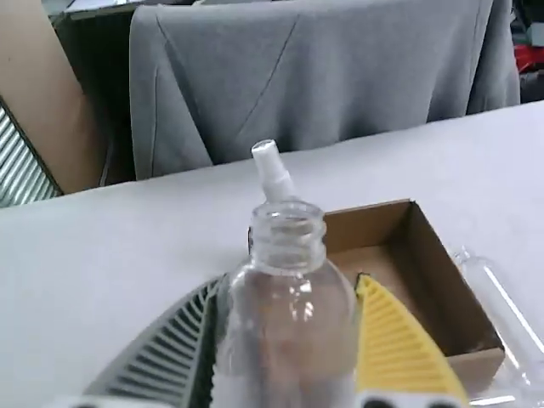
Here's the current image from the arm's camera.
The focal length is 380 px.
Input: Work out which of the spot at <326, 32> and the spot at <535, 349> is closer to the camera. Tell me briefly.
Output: It looks like the spot at <535, 349> is nearer.
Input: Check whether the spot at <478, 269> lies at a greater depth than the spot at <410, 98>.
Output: Nope.
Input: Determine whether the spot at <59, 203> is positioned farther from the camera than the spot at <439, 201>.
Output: Yep.
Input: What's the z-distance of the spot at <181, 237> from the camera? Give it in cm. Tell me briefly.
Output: The spot at <181, 237> sits about 44.3 centimeters away.
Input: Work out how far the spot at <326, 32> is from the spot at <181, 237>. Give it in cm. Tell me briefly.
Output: It's about 31.7 centimeters.
